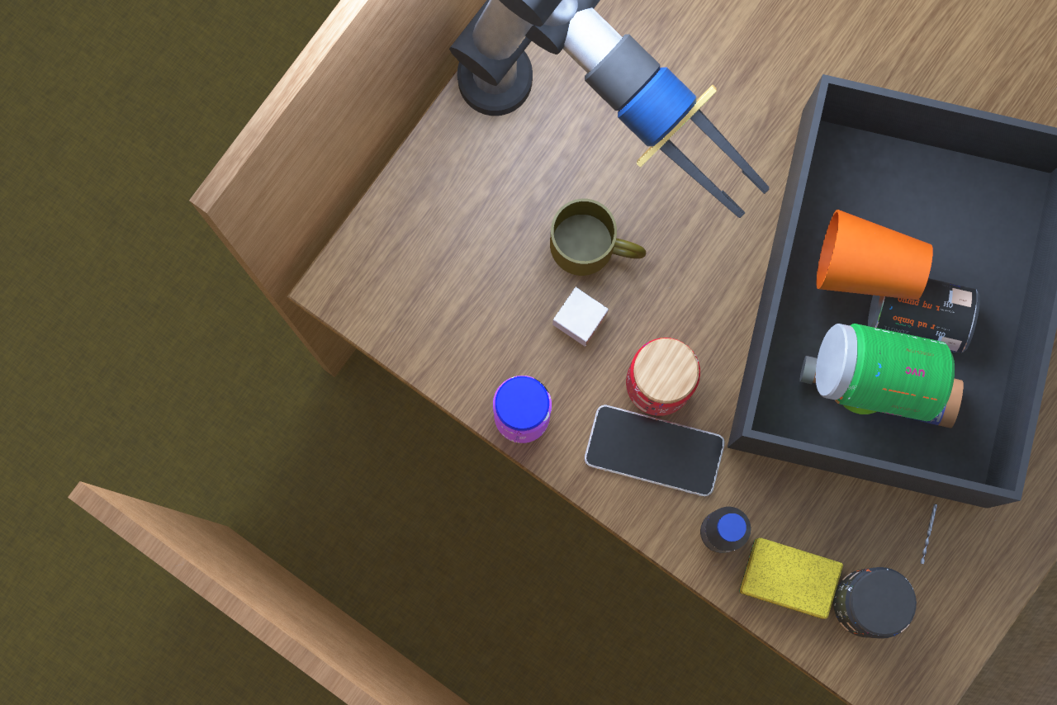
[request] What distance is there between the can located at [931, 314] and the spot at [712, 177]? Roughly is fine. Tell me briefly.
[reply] It's about 30 cm.
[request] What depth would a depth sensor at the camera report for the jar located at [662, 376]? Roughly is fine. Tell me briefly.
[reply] 238 cm.
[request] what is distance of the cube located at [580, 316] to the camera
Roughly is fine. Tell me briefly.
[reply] Approximately 247 cm.
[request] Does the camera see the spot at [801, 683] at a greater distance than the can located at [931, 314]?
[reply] yes
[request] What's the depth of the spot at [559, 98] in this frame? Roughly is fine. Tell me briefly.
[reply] Looks like 254 cm.
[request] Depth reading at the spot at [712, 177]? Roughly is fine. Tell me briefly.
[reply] The camera is 253 cm from the spot at [712, 177].
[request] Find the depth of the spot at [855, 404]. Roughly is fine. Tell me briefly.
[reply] Its depth is about 232 cm.
